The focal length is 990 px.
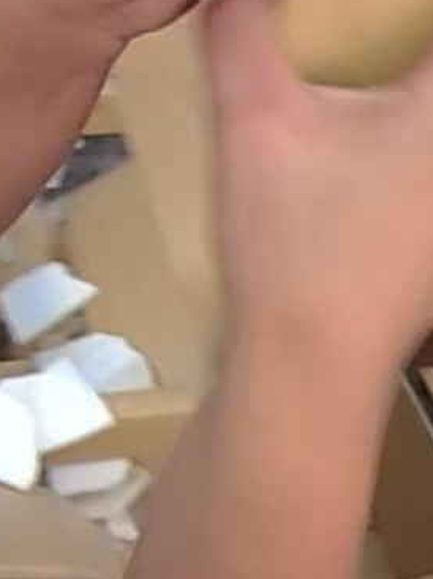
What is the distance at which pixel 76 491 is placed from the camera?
35.35 inches

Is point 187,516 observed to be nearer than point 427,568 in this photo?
Yes

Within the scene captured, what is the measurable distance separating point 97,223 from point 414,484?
642 mm

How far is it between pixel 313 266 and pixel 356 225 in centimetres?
1.7

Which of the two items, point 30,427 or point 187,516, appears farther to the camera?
point 30,427

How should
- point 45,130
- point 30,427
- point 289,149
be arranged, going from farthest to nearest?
1. point 30,427
2. point 45,130
3. point 289,149

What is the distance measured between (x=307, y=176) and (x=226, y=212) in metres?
0.026

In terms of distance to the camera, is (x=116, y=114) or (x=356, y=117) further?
(x=116, y=114)

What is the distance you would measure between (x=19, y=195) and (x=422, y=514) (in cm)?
129.3

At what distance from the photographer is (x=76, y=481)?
0.896 metres

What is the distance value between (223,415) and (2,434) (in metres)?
0.554

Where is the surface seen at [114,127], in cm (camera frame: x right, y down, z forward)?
(-12.3, -19.6, 123.6)

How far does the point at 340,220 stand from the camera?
26.8 cm

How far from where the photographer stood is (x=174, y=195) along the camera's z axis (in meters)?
1.279

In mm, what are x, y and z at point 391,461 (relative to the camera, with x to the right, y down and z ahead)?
(277, 272, 1552)

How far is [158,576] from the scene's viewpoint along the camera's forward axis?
339mm

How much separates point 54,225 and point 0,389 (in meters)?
0.563

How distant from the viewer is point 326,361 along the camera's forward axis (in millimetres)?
286

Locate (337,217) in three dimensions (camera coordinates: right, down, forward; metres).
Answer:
(0.032, -0.019, 0.268)

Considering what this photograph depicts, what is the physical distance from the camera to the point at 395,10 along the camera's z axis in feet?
0.911

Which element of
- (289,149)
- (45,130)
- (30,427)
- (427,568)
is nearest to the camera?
(289,149)

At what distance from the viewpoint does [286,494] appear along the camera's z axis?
0.302 m

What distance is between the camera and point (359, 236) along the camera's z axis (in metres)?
0.269
